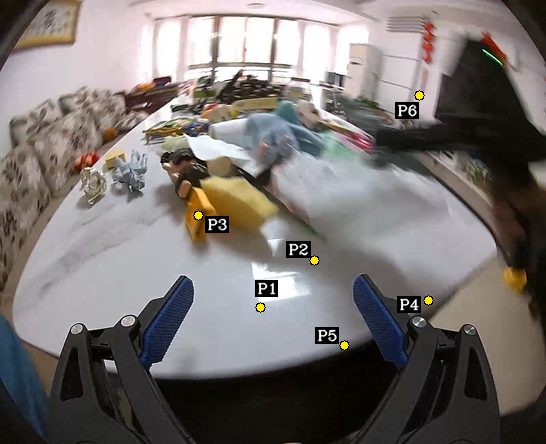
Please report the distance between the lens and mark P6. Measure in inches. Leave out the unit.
78.5
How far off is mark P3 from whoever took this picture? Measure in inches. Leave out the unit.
7.4
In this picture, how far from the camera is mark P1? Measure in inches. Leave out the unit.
5.8
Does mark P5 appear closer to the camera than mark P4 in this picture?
yep
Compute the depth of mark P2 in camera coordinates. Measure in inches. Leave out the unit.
7.3
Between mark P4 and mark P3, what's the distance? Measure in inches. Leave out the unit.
9.4
